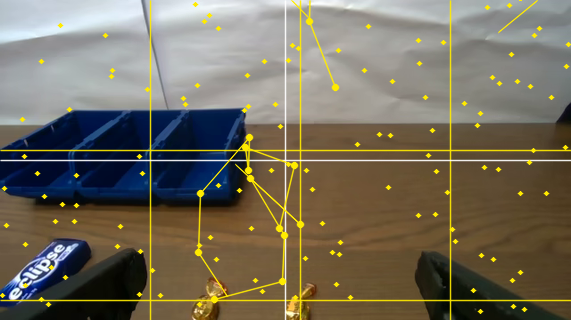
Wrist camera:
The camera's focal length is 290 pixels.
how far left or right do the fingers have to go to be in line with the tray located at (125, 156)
I'd say 258 millimeters left.
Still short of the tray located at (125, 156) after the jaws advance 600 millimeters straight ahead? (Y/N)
N
